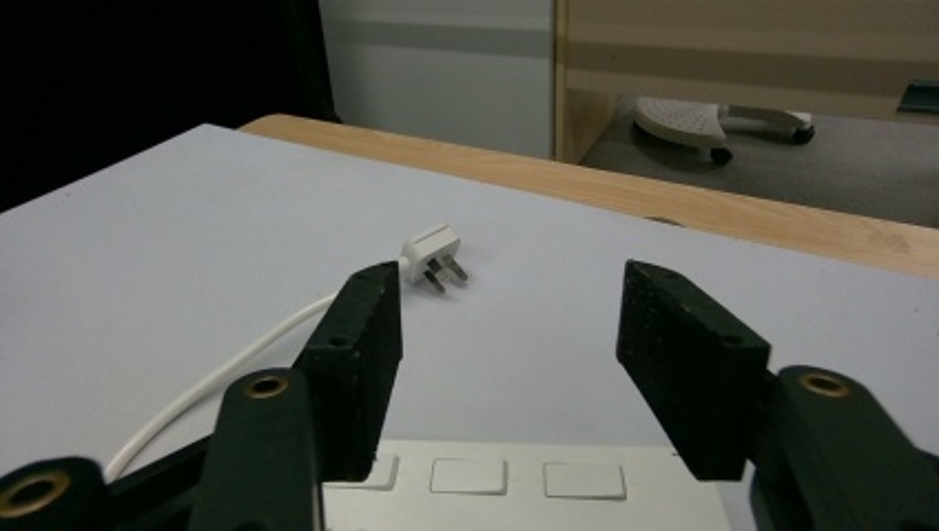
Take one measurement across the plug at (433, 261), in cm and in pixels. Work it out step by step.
True span: about 3.6 cm
Edge pixels: (406, 275), (456, 251)
Apparent span = sqrt((456 - 406)^2 + (275 - 251)^2) = 55 px
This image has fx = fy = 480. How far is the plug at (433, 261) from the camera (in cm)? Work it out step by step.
Distance = focal length * true span / apparent span = 480 * 3.6 / 55 = 31.4 cm
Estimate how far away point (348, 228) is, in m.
0.379
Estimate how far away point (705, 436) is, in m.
0.076
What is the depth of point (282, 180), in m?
0.456
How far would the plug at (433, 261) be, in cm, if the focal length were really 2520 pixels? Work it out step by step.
Distance = focal length * true span / apparent span = 2520 * 3.6 / 55 = 164.9 cm
